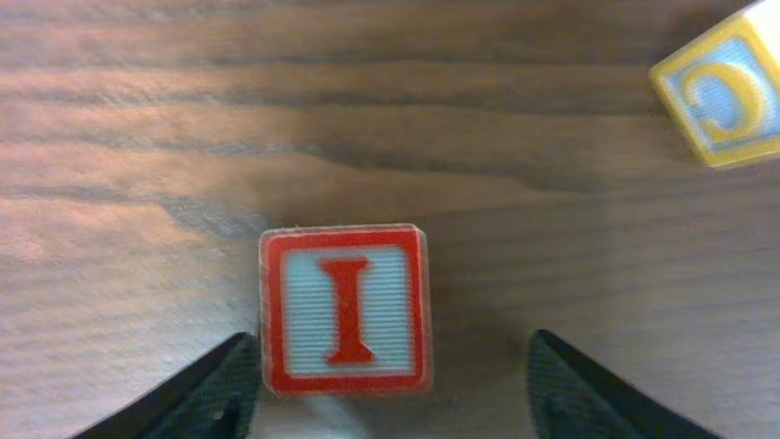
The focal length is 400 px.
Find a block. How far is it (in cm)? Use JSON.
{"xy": [345, 327], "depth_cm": 7.2}
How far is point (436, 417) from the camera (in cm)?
9.9
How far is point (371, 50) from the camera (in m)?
0.11
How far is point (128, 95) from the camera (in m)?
0.11
